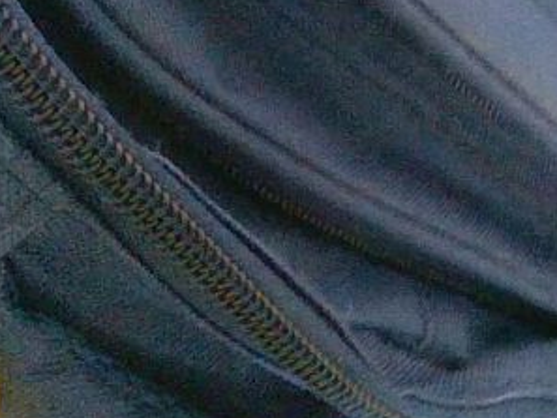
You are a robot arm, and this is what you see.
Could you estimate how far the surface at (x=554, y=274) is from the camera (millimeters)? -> 150 millimeters.
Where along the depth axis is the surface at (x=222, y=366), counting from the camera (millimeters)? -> 110 millimeters.
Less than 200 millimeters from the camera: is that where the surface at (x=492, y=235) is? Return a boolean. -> True
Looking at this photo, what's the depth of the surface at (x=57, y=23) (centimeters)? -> 10.5 centimeters.
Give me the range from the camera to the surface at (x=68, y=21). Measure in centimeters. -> 10.4 centimeters.
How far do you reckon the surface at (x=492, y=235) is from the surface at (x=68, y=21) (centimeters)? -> 8.6 centimeters.
